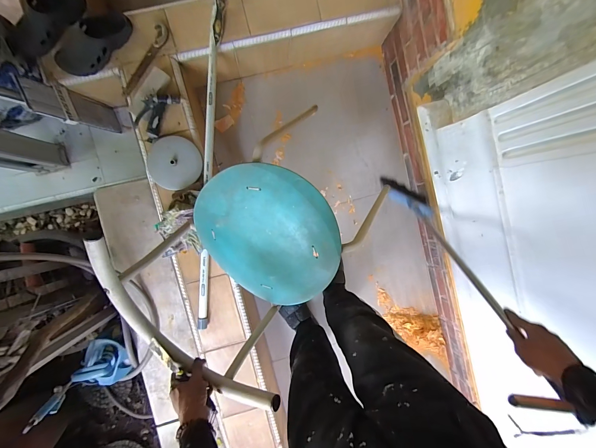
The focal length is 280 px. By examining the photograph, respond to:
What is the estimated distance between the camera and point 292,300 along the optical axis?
75.1 cm

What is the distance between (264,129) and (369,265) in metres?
0.723

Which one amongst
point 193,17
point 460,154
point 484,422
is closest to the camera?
point 484,422

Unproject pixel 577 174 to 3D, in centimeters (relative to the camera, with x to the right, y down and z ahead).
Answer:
(57.7, -10.3, 58.1)

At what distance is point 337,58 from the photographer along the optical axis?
3.620 feet

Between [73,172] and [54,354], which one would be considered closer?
[54,354]

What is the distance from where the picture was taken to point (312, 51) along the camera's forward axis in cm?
107.1

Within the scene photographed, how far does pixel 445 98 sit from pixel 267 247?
72.6 centimetres

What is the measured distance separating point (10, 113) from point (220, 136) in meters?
0.640

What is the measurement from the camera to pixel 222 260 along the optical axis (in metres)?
0.808

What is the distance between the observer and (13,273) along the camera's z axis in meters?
0.799

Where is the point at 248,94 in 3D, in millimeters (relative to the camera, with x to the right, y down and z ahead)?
(-199, -515, 1123)

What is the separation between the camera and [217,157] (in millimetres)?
1129

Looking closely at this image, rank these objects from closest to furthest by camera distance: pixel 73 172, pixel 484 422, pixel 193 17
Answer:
pixel 484 422, pixel 193 17, pixel 73 172

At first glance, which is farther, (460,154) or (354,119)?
(354,119)

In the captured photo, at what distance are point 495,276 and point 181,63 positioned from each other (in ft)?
3.846

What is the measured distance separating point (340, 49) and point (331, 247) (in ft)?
2.784

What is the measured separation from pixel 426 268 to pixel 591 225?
0.664m

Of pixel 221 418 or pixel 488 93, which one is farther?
pixel 221 418

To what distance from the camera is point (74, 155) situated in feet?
3.580

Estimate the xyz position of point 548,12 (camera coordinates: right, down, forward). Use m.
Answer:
(0.497, -0.419, 0.558)

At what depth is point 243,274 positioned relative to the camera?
2.620 feet

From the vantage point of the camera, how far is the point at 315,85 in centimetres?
112.2
